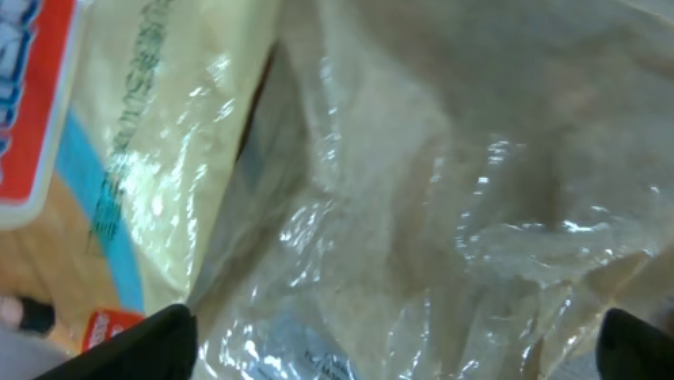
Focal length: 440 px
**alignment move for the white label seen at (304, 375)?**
30 millimeters to the left; 51 millimeters down.

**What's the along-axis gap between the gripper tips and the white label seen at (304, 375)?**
32 millimeters.

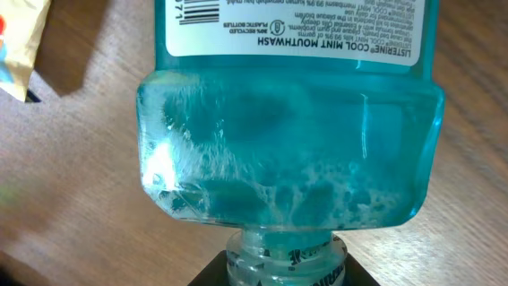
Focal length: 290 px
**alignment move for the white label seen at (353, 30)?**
15 millimeters to the right; 71 millimeters up.

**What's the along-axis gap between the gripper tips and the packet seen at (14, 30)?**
60 millimeters.

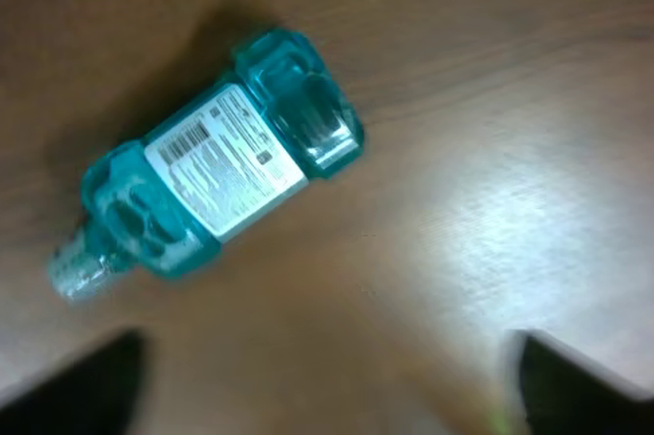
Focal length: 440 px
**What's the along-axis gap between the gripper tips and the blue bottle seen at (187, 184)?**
121 millimeters.

